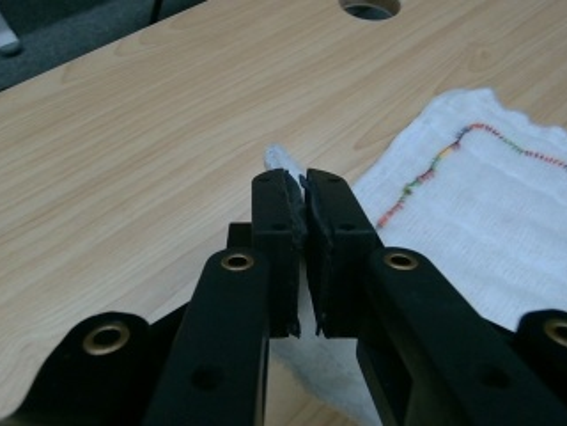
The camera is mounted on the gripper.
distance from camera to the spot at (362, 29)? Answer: Around 11.6 in.
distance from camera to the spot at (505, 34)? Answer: Around 11.7 in.
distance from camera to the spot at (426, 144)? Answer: Around 9.2 in.
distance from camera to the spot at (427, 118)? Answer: Around 9.7 in.
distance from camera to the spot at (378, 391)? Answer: Around 3.0 in.
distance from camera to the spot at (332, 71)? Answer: Around 10.5 in.
